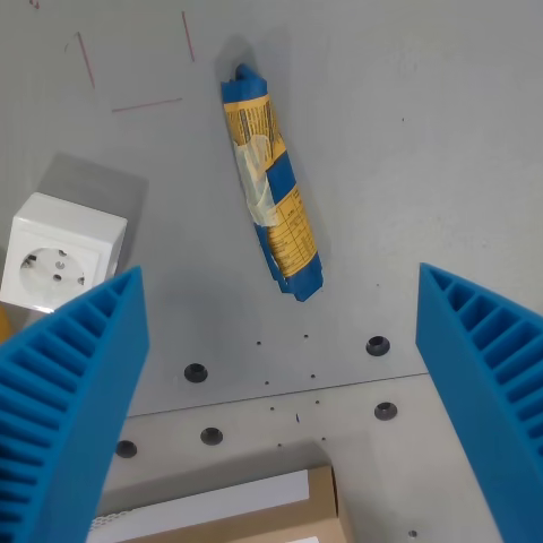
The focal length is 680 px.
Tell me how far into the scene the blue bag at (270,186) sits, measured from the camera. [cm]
42.9 centimetres
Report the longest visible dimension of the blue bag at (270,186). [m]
0.155 metres
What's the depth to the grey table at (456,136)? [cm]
44.8 centimetres
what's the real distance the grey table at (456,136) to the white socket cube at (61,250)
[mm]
269 millimetres
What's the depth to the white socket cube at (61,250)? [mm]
452 millimetres
